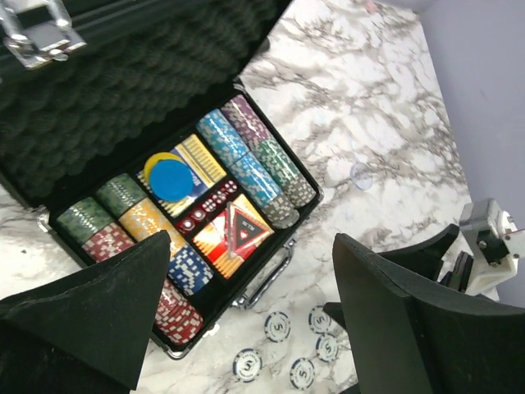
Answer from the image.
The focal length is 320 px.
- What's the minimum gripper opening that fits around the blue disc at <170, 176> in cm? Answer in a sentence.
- The blue disc at <170, 176> is approximately 4.8 centimeters in width.
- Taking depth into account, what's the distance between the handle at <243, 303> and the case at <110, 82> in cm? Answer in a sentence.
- The distance of the handle at <243, 303> from the case at <110, 82> is about 27.9 centimeters.
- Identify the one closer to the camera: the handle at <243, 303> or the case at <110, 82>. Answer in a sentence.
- Between the handle at <243, 303> and the case at <110, 82>, the one more in the foreground is the case.
